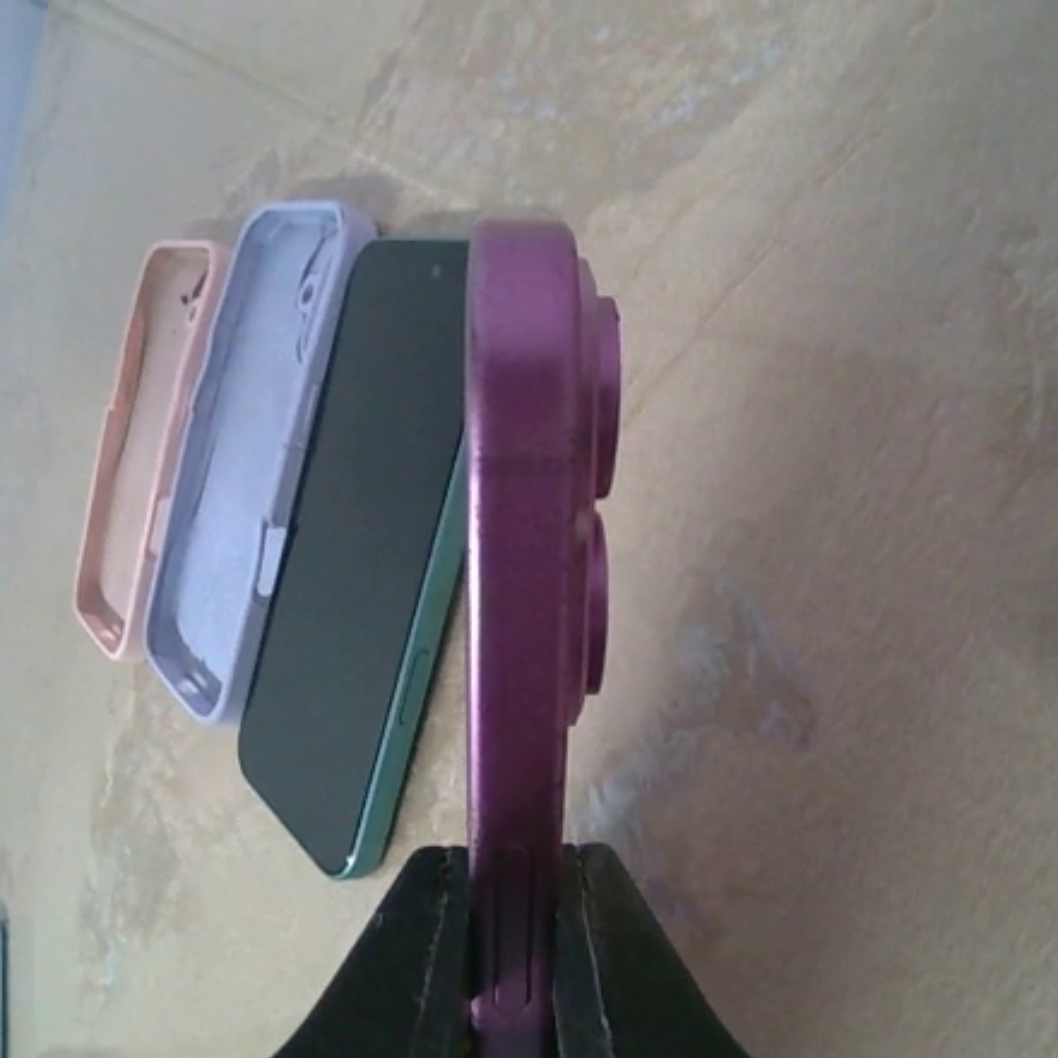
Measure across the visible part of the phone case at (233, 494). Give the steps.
Real size ≈ 15.3 cm
Endpoints: (177, 697), (314, 203)
Size in pixels = √((314 − 177)² + (697 − 203)²) = 513 px
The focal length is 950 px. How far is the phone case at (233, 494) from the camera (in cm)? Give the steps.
Distance from the camera = focal length × real size ÷ size in pixels = 950 × 15.3 ÷ 513 = 28.3 cm
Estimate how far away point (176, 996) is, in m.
0.284
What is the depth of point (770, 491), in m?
0.148
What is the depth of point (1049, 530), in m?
0.116
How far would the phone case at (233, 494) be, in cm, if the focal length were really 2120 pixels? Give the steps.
Distance from the camera = focal length × real size ÷ size in pixels = 2120 × 15.3 ÷ 513 = 63.2 cm
